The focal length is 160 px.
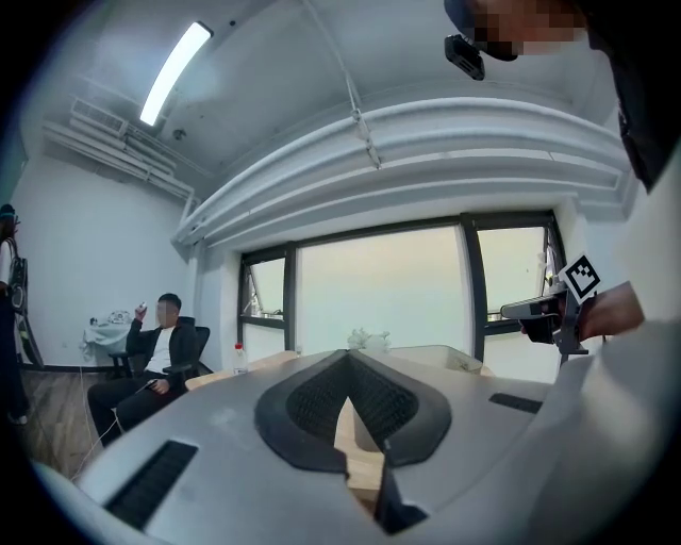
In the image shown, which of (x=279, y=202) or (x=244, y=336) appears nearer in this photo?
(x=279, y=202)

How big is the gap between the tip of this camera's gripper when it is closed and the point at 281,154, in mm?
1091

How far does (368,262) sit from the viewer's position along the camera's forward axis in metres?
1.398

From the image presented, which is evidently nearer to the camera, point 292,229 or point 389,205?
point 389,205

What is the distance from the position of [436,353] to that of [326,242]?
1.305 m

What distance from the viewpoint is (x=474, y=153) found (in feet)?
2.347

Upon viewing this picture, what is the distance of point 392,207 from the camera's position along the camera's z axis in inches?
40.70

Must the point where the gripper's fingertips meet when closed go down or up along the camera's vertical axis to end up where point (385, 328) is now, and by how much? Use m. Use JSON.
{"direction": "down", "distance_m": 0.414}

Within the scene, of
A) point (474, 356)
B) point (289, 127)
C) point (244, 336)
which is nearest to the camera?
point (474, 356)

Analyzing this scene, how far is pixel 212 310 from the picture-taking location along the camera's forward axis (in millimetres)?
1702

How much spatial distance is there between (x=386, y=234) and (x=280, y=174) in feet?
3.225

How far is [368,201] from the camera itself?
3.630ft

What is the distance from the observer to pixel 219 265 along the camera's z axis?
177.3 cm

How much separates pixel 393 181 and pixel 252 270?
197.6cm

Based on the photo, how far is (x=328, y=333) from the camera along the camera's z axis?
4.700 feet

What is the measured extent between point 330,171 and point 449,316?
53.34 inches

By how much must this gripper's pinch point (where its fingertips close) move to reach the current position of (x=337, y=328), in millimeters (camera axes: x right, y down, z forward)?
(-57, 464, 1298)

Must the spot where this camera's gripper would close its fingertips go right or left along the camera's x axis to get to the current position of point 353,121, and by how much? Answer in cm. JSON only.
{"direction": "right", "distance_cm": 4.4}

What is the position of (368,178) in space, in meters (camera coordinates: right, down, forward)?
(0.184, -0.676, 1.064)

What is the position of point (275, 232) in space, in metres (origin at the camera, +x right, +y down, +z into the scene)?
(-0.647, -0.369, 1.437)

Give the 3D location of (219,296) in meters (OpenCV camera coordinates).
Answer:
(-1.497, 0.305, 1.662)

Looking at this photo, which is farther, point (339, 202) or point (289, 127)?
point (289, 127)

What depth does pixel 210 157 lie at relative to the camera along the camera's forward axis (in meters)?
1.653

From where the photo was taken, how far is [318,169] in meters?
0.944

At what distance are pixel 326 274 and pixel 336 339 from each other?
61.6 cm

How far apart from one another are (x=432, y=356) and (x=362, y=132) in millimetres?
1062

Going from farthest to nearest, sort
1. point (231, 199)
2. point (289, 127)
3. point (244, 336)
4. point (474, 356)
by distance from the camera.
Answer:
1. point (244, 336)
2. point (289, 127)
3. point (231, 199)
4. point (474, 356)
